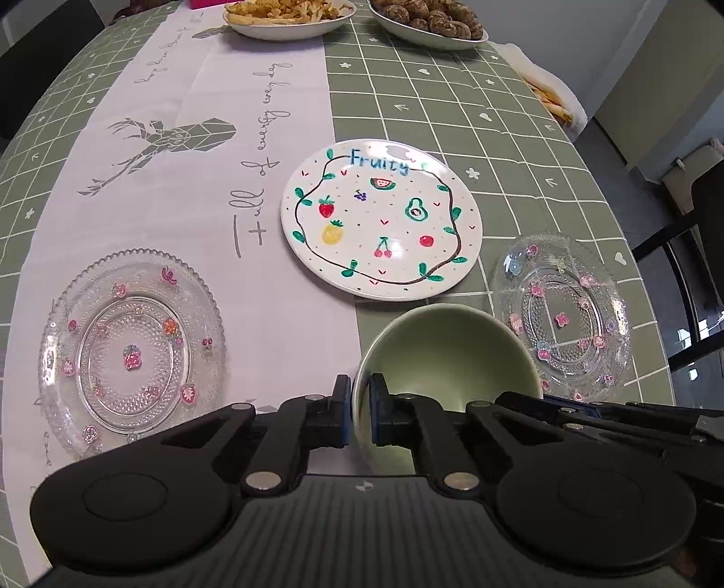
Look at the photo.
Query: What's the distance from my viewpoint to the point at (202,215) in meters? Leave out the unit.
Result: 0.225
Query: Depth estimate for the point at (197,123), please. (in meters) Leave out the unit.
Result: 0.263
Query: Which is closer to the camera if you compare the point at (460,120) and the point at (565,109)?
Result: point at (460,120)
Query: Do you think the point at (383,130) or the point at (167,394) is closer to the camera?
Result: point at (167,394)
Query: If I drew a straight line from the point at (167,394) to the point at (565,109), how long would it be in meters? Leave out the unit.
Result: 0.997
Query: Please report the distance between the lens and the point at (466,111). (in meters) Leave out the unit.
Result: 0.323
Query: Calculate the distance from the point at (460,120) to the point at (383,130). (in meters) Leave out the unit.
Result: 0.097
